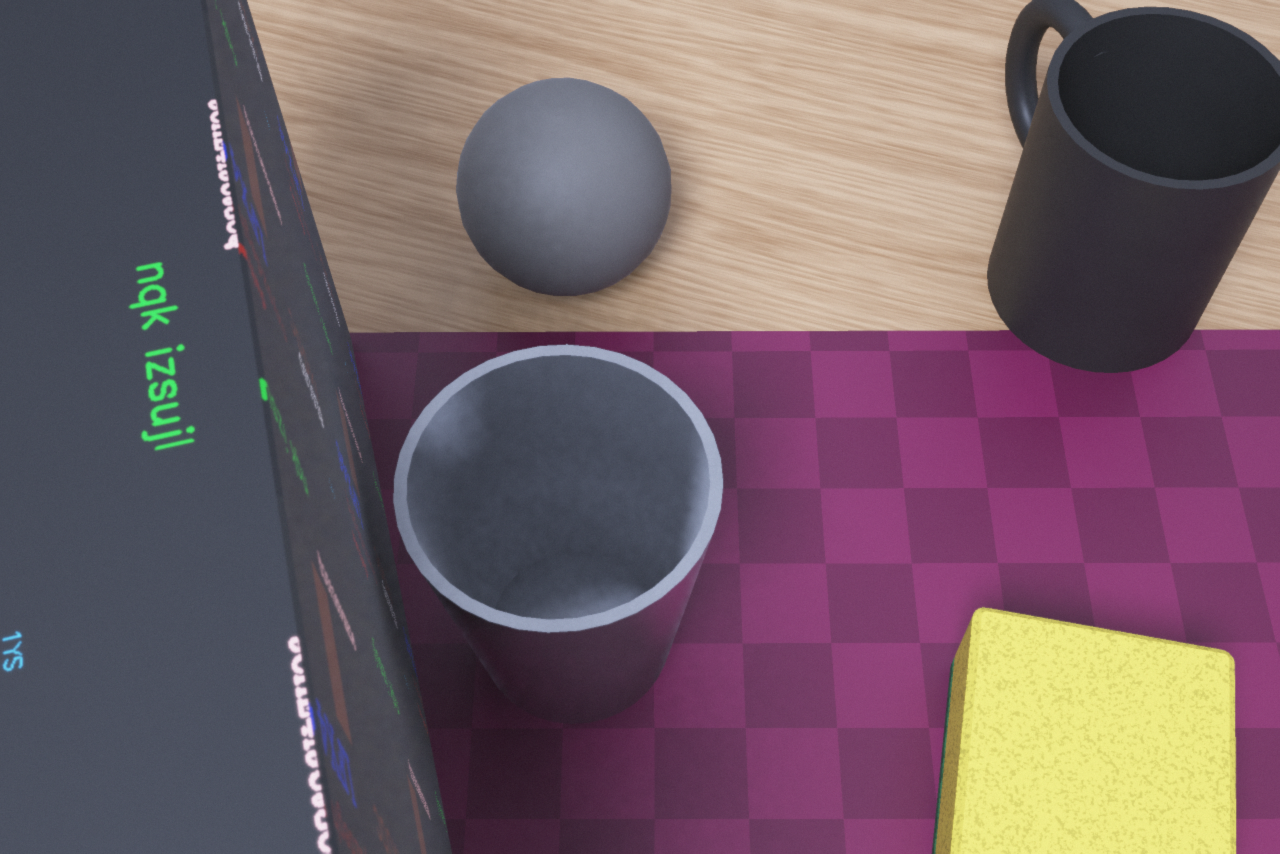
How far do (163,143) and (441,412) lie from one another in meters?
0.129

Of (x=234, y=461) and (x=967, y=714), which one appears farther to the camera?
(x=967, y=714)

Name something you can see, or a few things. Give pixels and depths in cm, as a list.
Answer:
- cup [562, 521]: 40.9 cm
- ball [564, 187]: 42.3 cm

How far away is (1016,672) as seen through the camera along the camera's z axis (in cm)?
36.6

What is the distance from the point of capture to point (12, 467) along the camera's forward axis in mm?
199

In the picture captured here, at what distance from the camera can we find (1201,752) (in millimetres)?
354

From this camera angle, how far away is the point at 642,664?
36.6 centimetres

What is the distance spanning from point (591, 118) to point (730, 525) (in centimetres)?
12.5

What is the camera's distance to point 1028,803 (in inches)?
13.71

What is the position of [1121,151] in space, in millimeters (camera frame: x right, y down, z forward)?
(152, -87, 464)

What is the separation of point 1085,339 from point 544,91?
17.9 cm

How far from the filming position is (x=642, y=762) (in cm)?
39.2

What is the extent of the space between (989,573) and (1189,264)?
0.103 metres

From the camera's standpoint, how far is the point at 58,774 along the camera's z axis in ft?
0.580

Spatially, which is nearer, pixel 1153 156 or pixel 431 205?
pixel 1153 156

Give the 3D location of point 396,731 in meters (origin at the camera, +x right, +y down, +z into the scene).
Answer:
(-0.049, 0.061, 0.293)

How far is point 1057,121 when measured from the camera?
397mm
